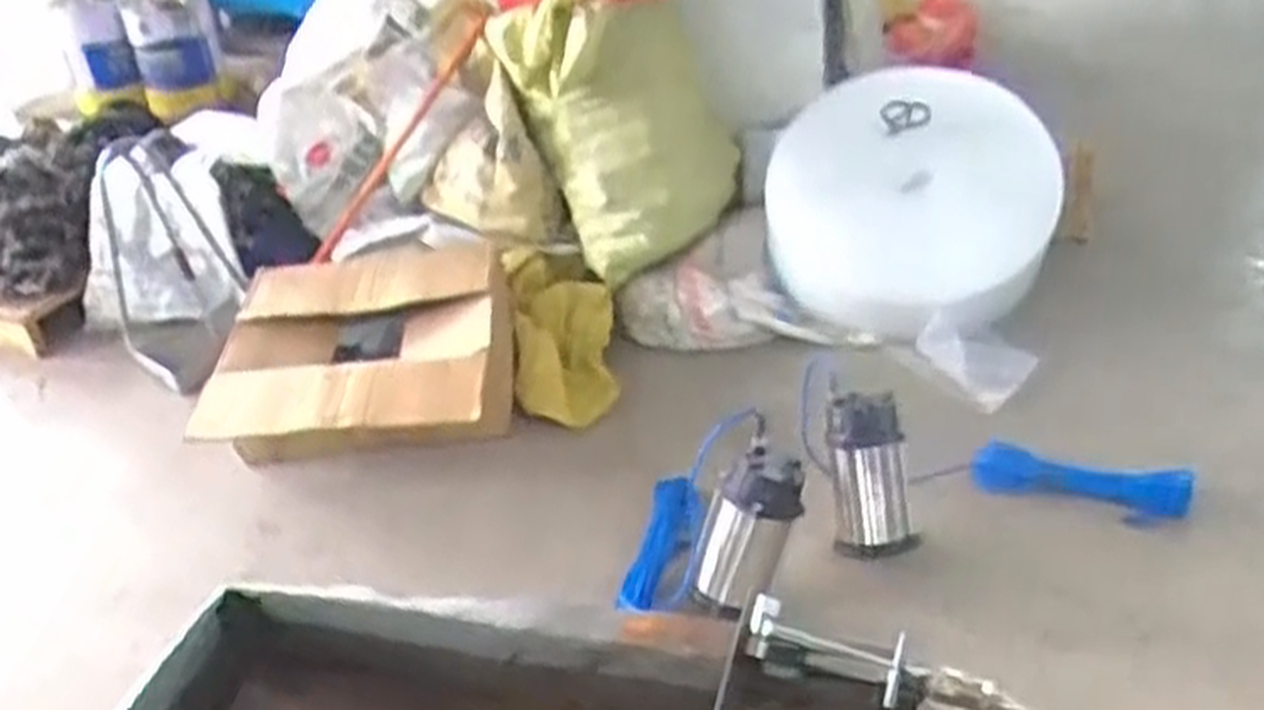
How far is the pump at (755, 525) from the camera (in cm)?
188.5
